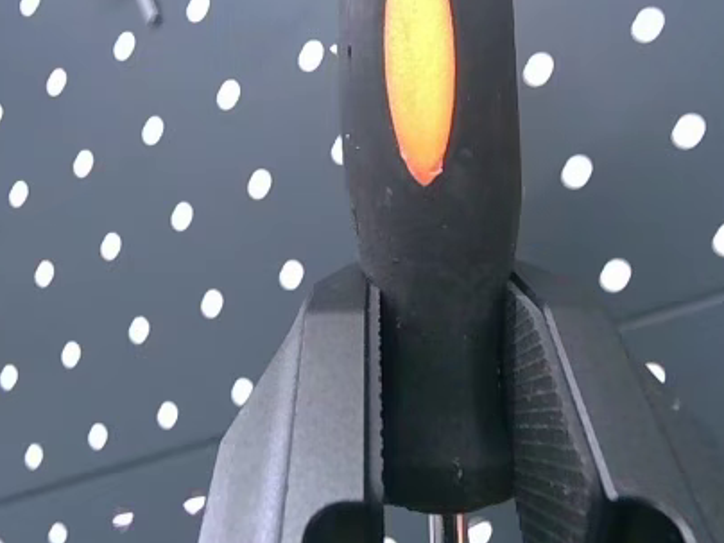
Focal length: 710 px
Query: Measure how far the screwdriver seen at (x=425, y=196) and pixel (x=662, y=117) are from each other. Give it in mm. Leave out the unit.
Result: 87
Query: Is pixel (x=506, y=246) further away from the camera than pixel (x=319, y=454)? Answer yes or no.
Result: Yes
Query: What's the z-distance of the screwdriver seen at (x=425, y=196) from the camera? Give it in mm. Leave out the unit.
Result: 80
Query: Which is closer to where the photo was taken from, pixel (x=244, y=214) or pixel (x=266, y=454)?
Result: pixel (x=266, y=454)
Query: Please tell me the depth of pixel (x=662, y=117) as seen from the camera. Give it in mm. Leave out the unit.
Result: 143
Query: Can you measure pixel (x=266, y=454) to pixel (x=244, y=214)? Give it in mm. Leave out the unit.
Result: 114
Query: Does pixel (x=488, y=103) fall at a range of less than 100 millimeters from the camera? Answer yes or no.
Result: Yes
